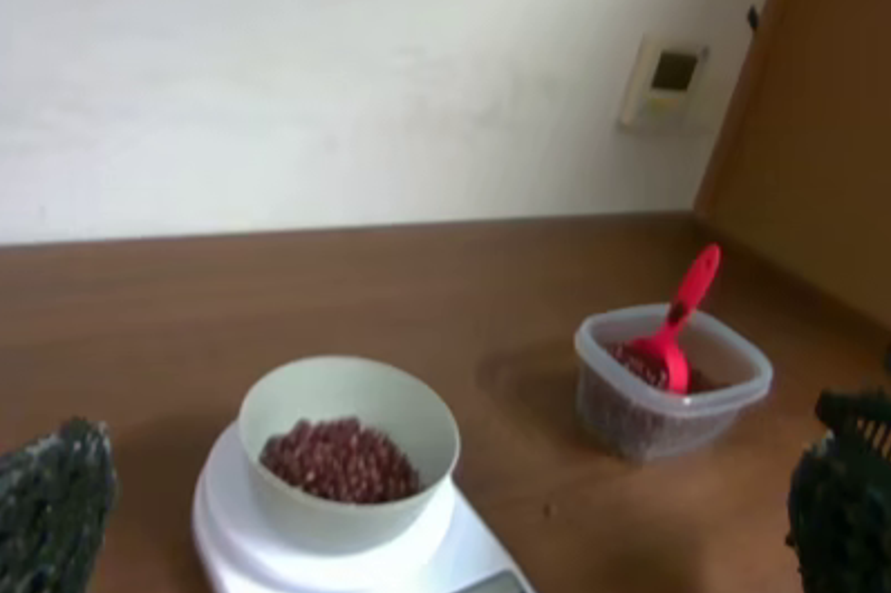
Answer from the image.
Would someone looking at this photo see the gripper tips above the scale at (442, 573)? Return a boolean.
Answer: true
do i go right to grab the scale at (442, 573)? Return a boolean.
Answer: false
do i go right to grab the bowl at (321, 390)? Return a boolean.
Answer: false
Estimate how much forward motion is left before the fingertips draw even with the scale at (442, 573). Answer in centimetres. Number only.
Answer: 19.9
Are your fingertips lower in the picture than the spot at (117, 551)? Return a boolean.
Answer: false
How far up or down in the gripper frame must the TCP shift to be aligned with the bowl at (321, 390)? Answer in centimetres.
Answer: down: 21.7
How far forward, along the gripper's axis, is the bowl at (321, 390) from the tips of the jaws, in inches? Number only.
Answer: 11.0
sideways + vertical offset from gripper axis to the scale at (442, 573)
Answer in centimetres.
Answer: left: 1.2; down: 27.8
